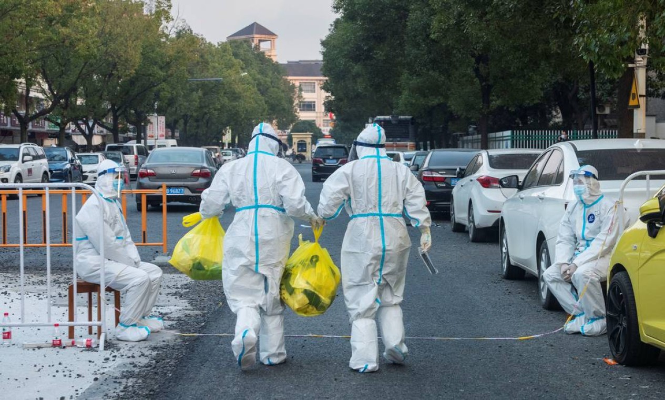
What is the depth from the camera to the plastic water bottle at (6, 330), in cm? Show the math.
Opposite edges: (6, 311), (6, 345)
Actual size across the line of sight ≈ 26.6 cm
Size in pixels = 345 - 311 = 34 px
Focal length ≈ 940 px
Depth = focal length · actual size / size in pixels = 940 · 26.6 / 34 = 735.4 cm
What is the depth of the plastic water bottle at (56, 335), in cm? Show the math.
Opposite edges: (57, 323), (56, 347)
Actual size across the line of sight ≈ 18.2 cm
Size in pixels = √((57 - 56)² + (347 - 323)²) = 24 px
Depth = focal length · actual size / size in pixels = 940 · 18.2 / 24 = 712.8 cm
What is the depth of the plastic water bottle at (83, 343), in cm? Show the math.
Opposite edges: (71, 343), (95, 343)
Actual size across the line of sight ≈ 19.0 cm
Size in pixels = 95 - 71 = 24 px
Depth = focal length · actual size / size in pixels = 940 · 19.0 / 24 = 744.2 cm
